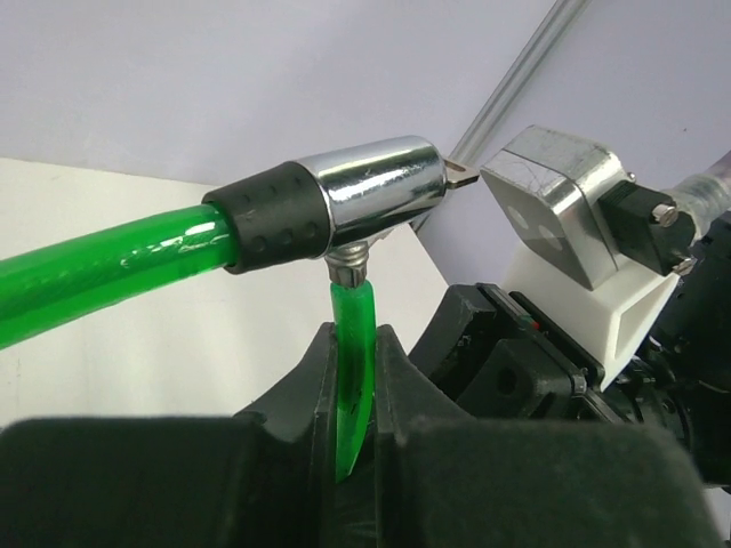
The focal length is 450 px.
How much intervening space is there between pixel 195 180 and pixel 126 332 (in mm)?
279

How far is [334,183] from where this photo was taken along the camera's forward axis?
91 millimetres

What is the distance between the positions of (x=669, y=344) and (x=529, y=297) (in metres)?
0.06

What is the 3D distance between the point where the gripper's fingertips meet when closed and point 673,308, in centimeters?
12.0

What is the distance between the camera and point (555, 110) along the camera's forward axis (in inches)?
26.22

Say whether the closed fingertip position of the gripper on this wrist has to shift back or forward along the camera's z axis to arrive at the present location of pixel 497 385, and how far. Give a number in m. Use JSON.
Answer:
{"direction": "back", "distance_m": 0.023}

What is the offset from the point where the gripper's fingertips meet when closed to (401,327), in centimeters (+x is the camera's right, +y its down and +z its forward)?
(5.0, 4.7, 47.8)

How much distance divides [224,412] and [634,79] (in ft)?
2.12

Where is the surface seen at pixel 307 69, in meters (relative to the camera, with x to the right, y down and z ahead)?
(-0.078, -0.273, 0.569)

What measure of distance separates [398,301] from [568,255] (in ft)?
1.78

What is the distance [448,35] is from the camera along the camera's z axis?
0.62 metres

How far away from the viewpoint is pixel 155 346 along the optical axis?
17.03 inches

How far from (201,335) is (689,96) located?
634mm

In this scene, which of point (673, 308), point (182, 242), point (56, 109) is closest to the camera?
point (182, 242)

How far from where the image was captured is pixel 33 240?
1.466ft

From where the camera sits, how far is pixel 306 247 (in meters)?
0.09

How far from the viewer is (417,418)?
7.6 centimetres

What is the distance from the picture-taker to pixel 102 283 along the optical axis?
0.07 meters

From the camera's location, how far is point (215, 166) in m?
0.62

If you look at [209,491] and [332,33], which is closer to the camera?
[209,491]

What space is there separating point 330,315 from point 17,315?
0.51 metres

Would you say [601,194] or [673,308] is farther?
[673,308]

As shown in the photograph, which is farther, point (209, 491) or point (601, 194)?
point (601, 194)

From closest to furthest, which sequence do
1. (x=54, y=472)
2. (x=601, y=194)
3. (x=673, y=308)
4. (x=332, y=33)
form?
(x=54, y=472), (x=601, y=194), (x=673, y=308), (x=332, y=33)

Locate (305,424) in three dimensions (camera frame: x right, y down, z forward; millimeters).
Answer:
(-10, 23, 72)

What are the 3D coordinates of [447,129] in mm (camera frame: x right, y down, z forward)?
(134, -258, 755)

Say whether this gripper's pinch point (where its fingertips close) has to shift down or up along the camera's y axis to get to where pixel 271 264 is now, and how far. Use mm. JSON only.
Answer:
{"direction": "up", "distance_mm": 22}
